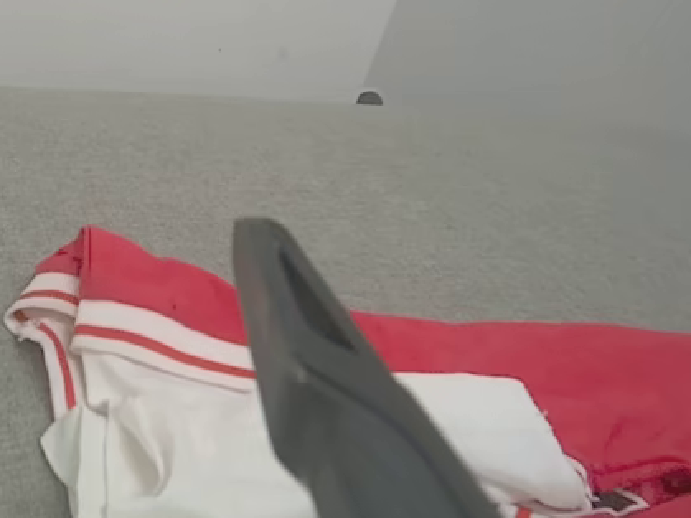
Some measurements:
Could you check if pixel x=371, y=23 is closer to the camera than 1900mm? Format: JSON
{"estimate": true}

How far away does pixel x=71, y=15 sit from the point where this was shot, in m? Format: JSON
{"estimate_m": 0.63}

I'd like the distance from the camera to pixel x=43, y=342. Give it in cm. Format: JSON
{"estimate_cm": 25}

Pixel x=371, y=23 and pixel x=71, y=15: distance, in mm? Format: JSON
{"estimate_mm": 291}

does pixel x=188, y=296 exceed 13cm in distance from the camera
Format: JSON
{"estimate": true}

